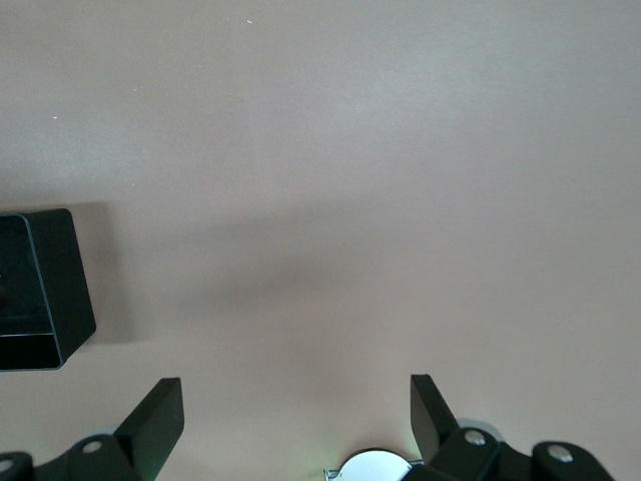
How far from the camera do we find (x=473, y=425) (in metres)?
0.673

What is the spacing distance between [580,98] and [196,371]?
2.422ft

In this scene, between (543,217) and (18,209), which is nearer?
(543,217)

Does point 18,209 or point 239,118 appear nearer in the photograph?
point 239,118

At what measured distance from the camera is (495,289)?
613 mm

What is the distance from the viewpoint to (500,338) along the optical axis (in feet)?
2.074

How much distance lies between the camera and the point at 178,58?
558 millimetres

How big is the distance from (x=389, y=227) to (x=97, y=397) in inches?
23.99

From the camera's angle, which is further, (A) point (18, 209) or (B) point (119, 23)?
(A) point (18, 209)

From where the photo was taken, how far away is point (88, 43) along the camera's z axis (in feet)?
1.836

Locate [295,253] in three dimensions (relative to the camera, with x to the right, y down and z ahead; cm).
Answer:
(-4.3, 1.7, 61.8)

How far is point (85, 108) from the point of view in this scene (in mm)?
582

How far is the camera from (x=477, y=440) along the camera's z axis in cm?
10.2

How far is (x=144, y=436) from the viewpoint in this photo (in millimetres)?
117

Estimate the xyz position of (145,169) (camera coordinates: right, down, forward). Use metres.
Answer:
(-0.276, -0.112, 0.599)

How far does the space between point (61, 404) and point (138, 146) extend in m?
0.506

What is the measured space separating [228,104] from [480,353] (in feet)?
1.840

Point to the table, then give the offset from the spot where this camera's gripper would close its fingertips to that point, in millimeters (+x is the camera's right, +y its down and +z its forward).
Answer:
[295,412], offset (-37, 243, 524)
